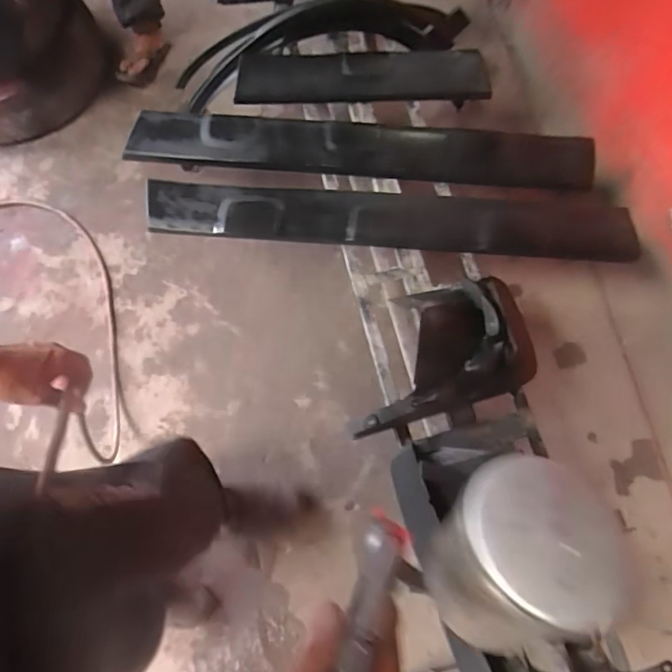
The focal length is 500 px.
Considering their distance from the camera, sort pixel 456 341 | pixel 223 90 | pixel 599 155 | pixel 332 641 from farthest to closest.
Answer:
1. pixel 599 155
2. pixel 223 90
3. pixel 456 341
4. pixel 332 641

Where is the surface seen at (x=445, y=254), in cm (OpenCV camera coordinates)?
(22.9, -17.2, 106.7)

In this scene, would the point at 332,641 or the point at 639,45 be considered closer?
the point at 332,641

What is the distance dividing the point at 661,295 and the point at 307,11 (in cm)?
110.0

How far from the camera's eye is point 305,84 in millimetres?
1149

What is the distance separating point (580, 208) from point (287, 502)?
0.936m

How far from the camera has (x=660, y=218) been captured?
1.308 metres

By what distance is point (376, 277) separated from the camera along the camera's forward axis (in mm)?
1054

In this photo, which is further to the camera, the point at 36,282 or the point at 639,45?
the point at 639,45

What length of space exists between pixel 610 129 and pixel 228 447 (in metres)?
1.368

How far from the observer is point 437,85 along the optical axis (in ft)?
3.715

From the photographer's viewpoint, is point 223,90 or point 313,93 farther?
point 223,90

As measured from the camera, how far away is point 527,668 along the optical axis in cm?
81.3

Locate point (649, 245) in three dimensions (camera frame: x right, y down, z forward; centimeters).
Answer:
(78.7, -22.9, 129.8)

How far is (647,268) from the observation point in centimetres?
129.7

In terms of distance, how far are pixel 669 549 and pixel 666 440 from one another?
0.246 meters

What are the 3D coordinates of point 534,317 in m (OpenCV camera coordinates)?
(0.529, -0.051, 1.372)

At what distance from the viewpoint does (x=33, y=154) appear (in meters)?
1.510

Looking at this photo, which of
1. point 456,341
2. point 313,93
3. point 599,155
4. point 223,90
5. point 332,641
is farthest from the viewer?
point 599,155

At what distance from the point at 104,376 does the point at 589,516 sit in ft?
4.137

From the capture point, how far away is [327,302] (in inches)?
52.67

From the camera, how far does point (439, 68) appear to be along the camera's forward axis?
1142 mm

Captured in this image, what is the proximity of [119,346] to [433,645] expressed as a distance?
3.427 ft
